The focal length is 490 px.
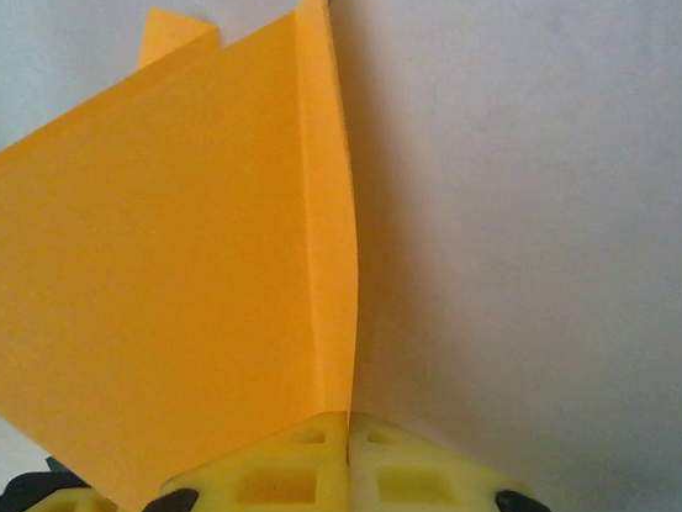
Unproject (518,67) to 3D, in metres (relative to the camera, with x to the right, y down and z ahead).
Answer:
(0.023, -0.025, 0.064)

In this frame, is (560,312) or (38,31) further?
(38,31)

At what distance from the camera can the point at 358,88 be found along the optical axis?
8.5 centimetres

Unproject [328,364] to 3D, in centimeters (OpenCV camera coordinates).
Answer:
(-0.3, 2.4, 10.7)

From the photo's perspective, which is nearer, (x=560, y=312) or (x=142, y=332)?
(x=560, y=312)

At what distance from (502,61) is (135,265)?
8.3 cm

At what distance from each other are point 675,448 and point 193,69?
101mm

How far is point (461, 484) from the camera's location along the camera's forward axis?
0.213ft

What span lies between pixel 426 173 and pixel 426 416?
0.161 ft

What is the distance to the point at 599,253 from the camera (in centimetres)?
6.3

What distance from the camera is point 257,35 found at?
9.1 centimetres

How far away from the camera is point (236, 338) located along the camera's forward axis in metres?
0.11

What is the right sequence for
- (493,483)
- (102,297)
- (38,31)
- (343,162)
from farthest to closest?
1. (38,31)
2. (102,297)
3. (343,162)
4. (493,483)

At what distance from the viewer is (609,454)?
0.07 meters

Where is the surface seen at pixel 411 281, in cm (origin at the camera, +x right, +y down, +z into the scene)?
(1.3, 0.5, 8.9)

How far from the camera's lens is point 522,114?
6.5 centimetres

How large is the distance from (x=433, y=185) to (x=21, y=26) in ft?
0.73

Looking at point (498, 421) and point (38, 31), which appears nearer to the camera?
point (498, 421)

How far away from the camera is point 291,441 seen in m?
0.08

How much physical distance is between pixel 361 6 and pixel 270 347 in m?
0.07

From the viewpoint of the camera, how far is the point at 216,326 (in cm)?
10.9

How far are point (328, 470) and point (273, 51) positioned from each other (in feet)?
0.24

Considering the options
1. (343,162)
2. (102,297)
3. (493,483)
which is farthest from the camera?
(102,297)
